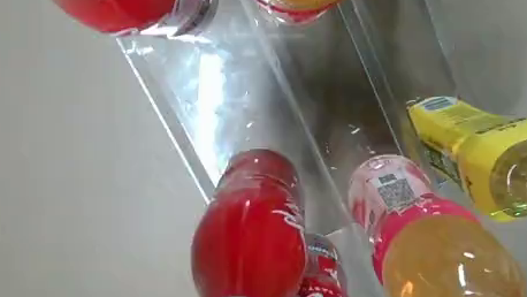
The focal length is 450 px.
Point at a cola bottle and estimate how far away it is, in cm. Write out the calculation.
Pixel: (249, 252)
Edge pixels: (193, 278), (299, 285)
Size in the image = √((299 − 193)² + (285 − 278)²) = 106 px
Physical size ≈ 4.1 cm
Distance from the camera = focal length × physical size / size in the image = 450 × 4.1 / 106 = 17.4 cm
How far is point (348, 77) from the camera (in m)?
0.427
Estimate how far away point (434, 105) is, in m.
0.399
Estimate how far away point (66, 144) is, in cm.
44.8
